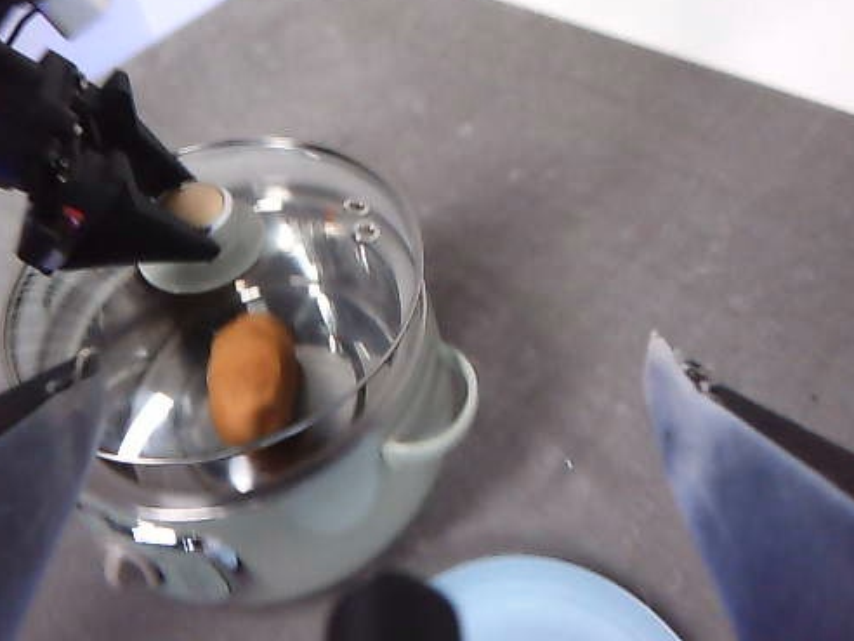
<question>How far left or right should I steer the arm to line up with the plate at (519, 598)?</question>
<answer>0.080 meters to the right</answer>
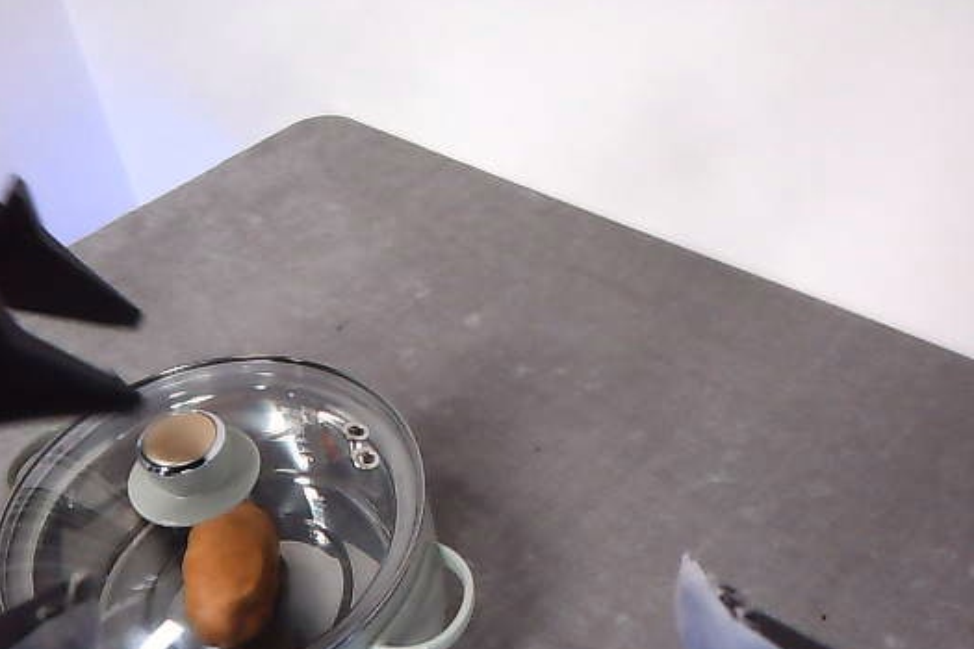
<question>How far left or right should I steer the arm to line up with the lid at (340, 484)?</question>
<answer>0.035 meters to the left</answer>
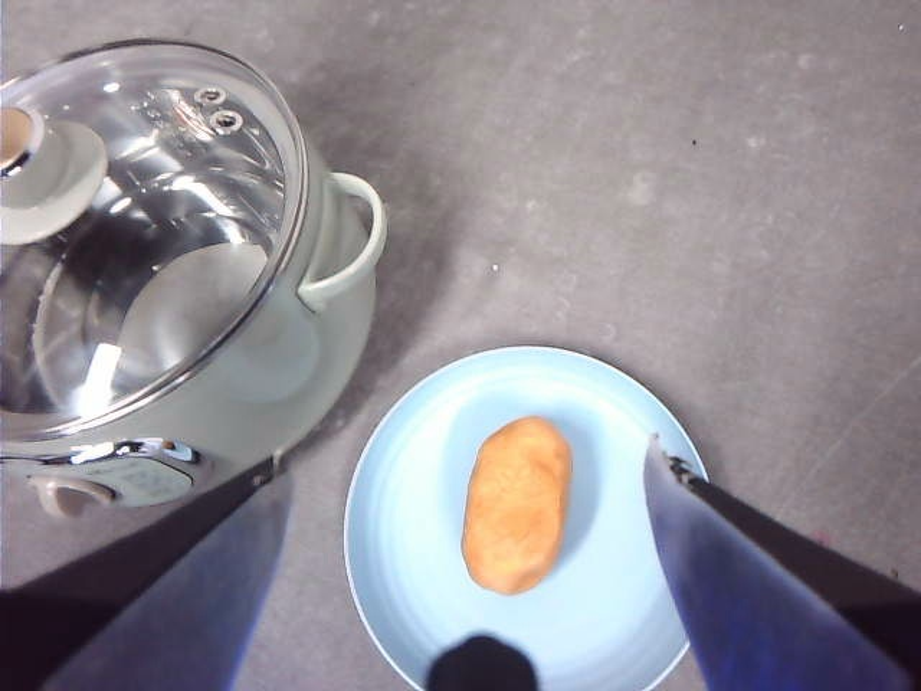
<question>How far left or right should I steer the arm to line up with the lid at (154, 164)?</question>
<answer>0.200 meters to the left</answer>
